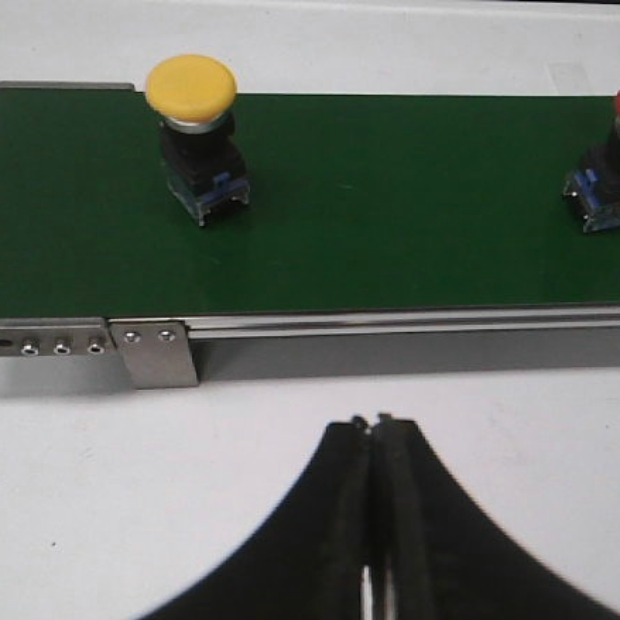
width check, the outer yellow button vs 8 centimetres: is it wider
Reply YES or NO.
Answer: NO
What's the distance to the outer yellow button from the camera position (centimetres)?
Answer: 29.4 centimetres.
